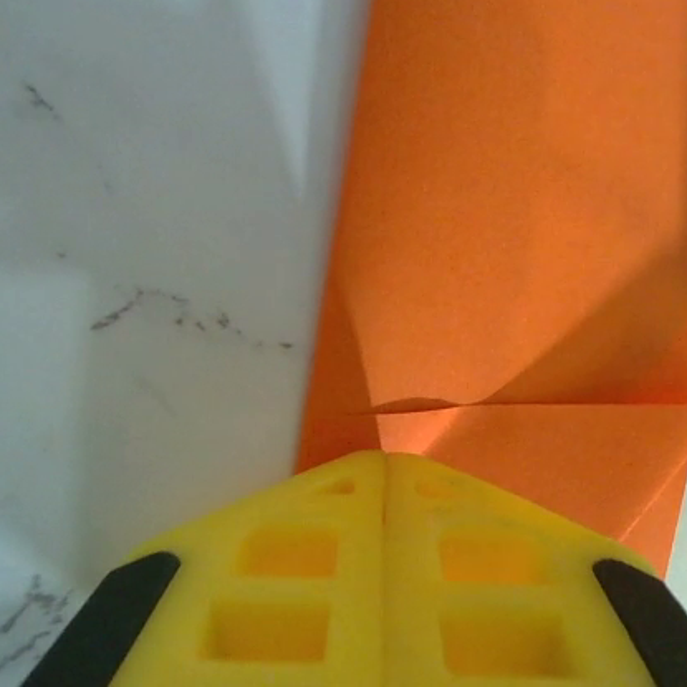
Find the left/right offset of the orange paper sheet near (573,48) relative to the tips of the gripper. right 2.9 centimeters
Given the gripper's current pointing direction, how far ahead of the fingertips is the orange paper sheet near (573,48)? around 3.7 centimeters
